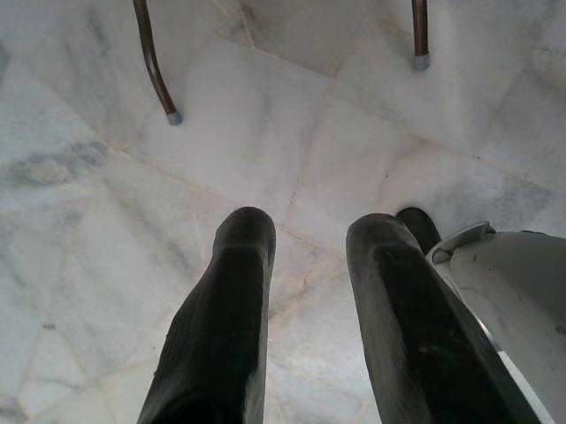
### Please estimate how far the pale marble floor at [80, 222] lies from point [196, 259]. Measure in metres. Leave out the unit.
0.273

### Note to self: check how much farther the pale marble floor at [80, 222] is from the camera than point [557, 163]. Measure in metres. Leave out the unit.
0.185

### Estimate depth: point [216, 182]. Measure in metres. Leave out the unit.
0.675

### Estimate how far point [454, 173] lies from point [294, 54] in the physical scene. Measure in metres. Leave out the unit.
0.348

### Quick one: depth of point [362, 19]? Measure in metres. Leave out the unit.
0.617

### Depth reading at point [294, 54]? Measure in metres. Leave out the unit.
0.644

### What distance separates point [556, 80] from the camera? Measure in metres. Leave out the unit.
0.564

